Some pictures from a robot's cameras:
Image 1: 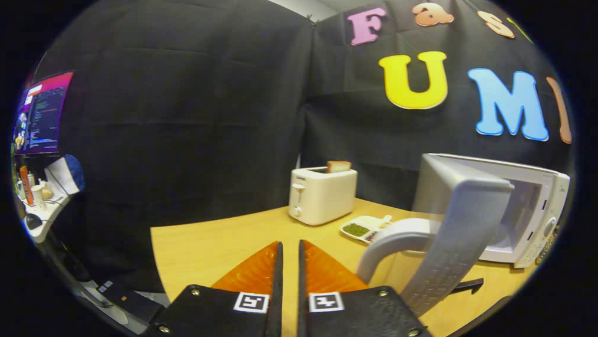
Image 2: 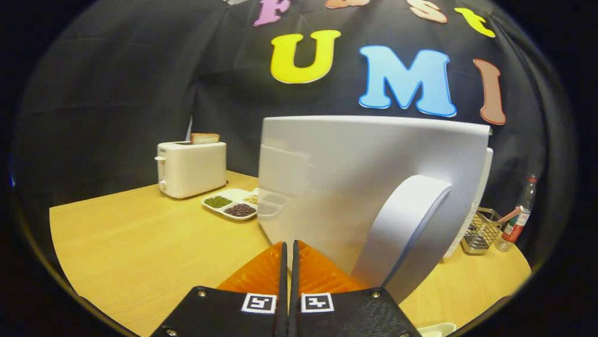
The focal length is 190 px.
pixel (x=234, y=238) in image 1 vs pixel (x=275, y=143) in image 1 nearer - pixel (x=234, y=238) in image 1
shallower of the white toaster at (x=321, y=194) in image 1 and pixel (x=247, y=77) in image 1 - the white toaster at (x=321, y=194) in image 1
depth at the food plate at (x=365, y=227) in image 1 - 45.0 centimetres
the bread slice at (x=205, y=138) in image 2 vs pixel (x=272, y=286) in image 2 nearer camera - pixel (x=272, y=286) in image 2
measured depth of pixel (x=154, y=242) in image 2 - 25.0 centimetres
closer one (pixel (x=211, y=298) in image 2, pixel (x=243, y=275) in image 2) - pixel (x=211, y=298) in image 2
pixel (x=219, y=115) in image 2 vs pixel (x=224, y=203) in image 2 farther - pixel (x=219, y=115) in image 2
